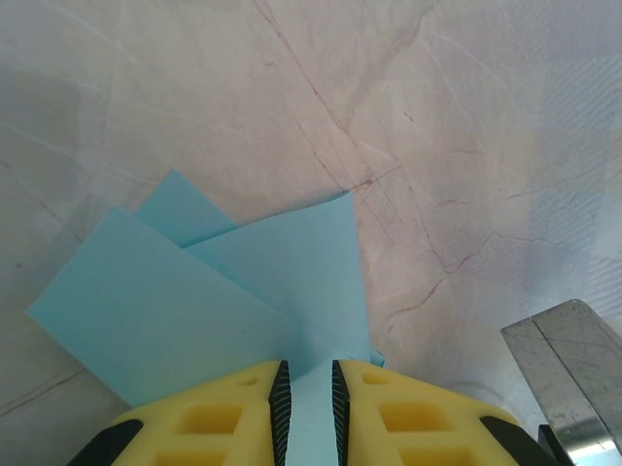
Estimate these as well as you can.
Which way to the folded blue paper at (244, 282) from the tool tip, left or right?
Confirmed: left.
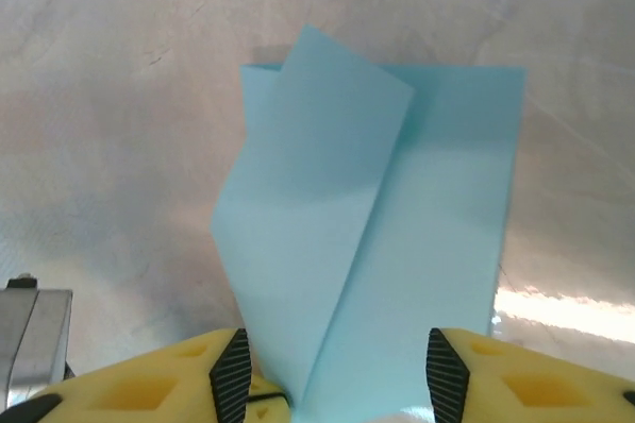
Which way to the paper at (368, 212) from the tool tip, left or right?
Confirmed: right.
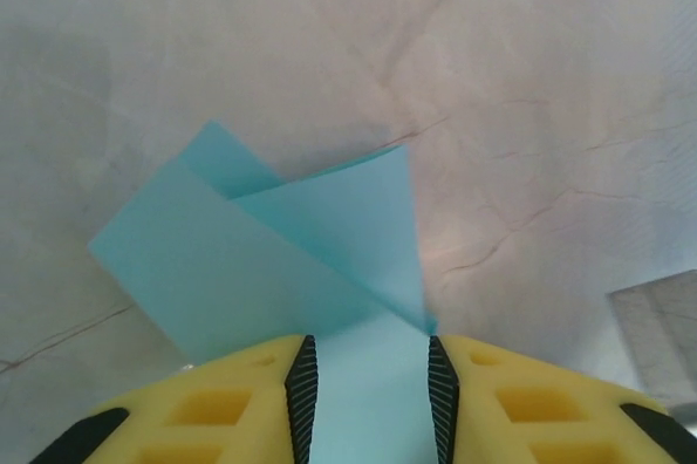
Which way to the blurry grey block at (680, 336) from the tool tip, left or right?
Confirmed: right.
